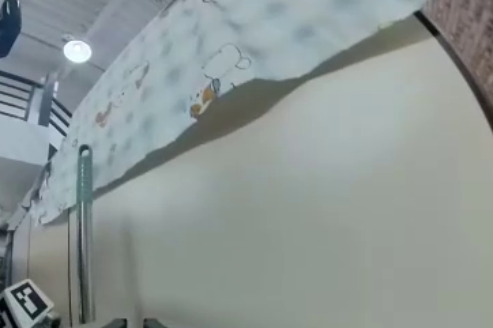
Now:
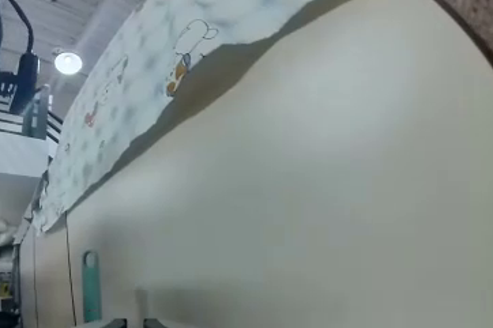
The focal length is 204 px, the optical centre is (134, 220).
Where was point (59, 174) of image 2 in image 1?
[63, 169]
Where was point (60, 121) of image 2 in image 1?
[68, 113]
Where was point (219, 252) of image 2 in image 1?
[226, 274]
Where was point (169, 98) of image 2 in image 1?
[192, 119]
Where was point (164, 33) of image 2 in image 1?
[191, 47]
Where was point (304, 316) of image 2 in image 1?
out of view
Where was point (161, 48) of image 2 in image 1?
[186, 61]
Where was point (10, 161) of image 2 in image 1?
[10, 145]
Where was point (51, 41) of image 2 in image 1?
[62, 28]
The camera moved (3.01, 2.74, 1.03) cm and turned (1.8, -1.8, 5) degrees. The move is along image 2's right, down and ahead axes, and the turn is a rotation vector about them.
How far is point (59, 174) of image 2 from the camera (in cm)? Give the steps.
Match in image 1: (63, 169)
Lens distortion: small
Corrected for the turn = (63, 169) rotated by (-1.8, 1.8, -5) degrees = (67, 182)
Parallax in x = 67 − 59 = 8 px, too small to triangulate
Depth by eye ≈ 74.9 cm
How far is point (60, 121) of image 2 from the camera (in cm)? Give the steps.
Match in image 1: (68, 113)
Lens distortion: too large to triangulate
Depth by eye ≈ 316.5 cm
